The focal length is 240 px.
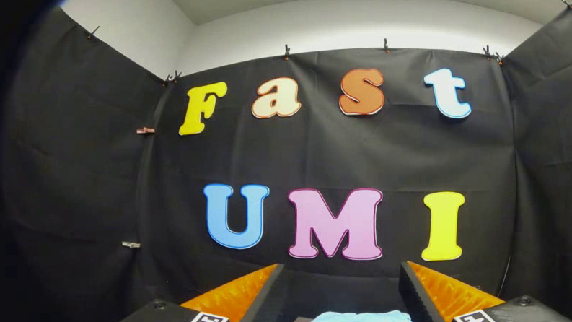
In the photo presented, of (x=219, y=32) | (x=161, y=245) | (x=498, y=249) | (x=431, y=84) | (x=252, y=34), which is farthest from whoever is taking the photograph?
(x=219, y=32)

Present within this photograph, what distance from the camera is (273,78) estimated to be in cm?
112.5

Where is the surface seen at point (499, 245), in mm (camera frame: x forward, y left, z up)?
(520, -721, -352)

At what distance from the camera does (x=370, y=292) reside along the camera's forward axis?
656 millimetres

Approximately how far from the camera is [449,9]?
1107mm

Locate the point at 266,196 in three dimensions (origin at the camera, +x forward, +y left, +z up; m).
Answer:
(0.919, 0.080, -0.158)

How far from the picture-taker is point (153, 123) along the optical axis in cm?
135.2

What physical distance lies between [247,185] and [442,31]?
154.3 centimetres

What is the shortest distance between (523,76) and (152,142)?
194.3cm

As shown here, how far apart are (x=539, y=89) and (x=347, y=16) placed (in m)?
1.323

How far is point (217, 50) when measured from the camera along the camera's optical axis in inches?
63.53

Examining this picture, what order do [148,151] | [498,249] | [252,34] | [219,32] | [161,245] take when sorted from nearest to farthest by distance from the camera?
[498,249] → [161,245] → [148,151] → [252,34] → [219,32]

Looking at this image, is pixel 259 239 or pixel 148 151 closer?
pixel 259 239

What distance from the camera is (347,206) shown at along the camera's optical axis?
0.792 metres

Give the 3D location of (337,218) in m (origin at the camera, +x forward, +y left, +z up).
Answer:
(0.790, -0.175, -0.231)

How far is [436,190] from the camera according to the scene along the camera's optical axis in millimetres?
686

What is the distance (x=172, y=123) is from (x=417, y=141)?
1.294m

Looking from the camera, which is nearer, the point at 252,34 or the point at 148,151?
the point at 148,151

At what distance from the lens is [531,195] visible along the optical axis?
469mm

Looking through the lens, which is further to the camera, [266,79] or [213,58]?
[213,58]

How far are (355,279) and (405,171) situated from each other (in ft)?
1.565

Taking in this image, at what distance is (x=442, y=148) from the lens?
72.3cm

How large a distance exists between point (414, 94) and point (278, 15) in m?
1.403
